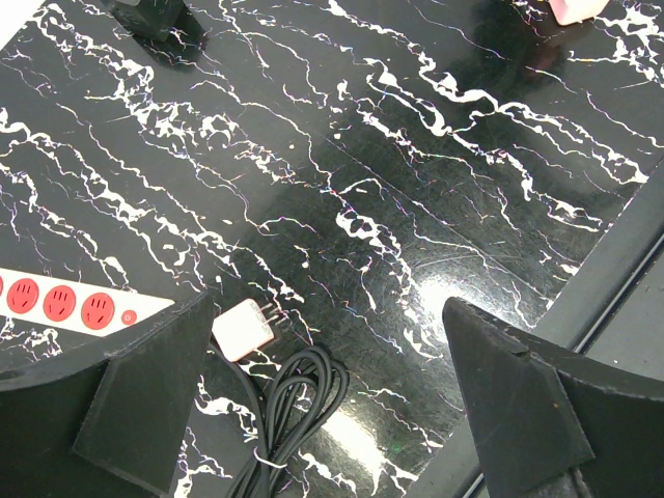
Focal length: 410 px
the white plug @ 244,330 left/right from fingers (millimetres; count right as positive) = -79
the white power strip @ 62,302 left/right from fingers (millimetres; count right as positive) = -267
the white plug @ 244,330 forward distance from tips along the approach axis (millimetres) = 100
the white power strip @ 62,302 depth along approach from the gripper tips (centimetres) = 13.6
